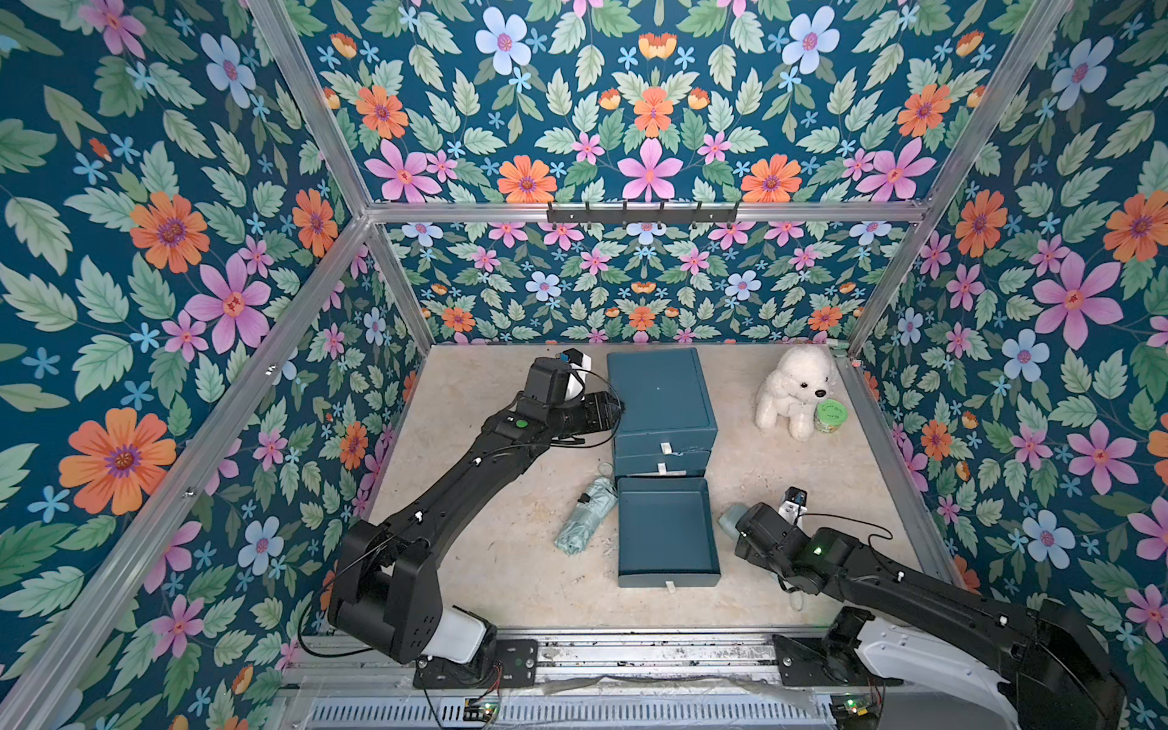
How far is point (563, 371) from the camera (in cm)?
65.1
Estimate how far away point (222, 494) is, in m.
0.641
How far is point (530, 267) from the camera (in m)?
1.075
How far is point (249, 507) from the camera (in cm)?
68.9
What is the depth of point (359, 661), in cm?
76.8
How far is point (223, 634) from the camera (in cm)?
64.1
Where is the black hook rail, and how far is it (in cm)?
(662, 216), 93.6 cm
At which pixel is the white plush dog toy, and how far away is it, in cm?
(804, 377), 92.3 cm
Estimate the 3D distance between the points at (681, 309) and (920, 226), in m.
0.548
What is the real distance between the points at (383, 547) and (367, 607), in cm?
5.6
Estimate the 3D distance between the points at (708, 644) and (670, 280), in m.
0.786
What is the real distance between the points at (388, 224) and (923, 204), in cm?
114.0
